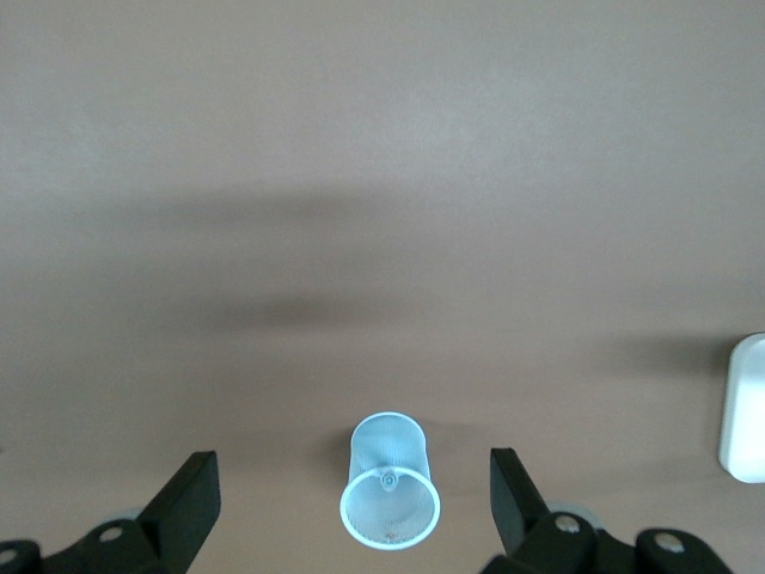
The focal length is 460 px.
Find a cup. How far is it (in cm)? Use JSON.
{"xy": [390, 495], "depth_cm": 48.6}
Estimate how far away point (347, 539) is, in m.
0.539
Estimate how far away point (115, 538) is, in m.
0.101
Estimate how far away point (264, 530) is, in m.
0.535
